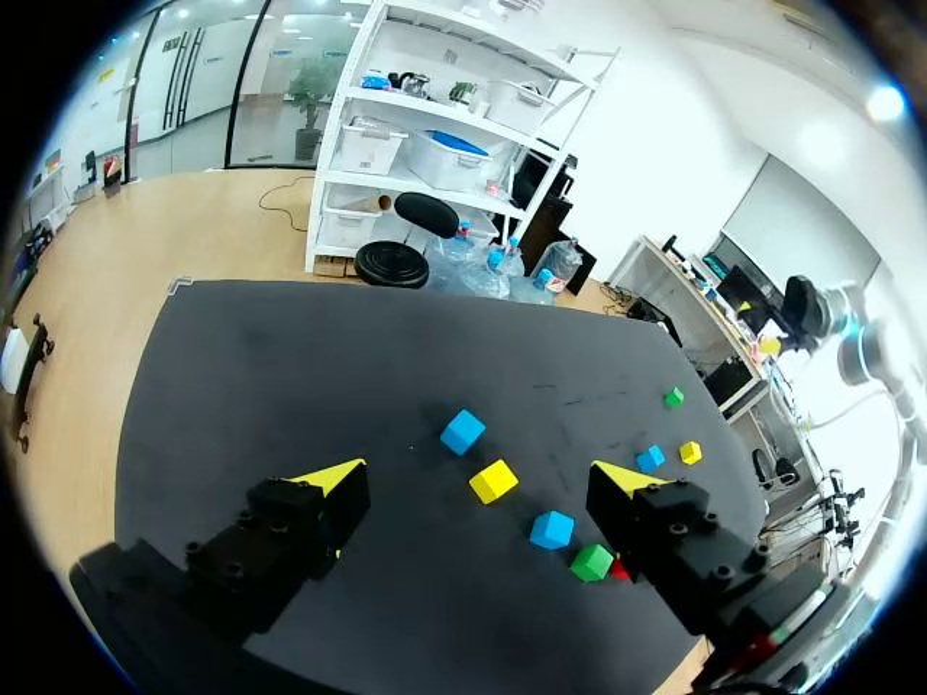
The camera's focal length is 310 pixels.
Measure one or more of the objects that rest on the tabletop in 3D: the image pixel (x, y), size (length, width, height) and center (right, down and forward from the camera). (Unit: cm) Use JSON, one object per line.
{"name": "blue cube", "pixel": [552, 530], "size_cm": [3.7, 3.3, 3.0], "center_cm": [8.3, 18.4, 25.5]}
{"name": "yellow cube", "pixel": [497, 478], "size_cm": [3.2, 3.0, 2.9], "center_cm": [2.6, 13.2, 27.4]}
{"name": "blue cube", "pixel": [465, 429], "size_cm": [3.2, 3.0, 3.0], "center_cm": [-0.4, 8.9, 30.0]}

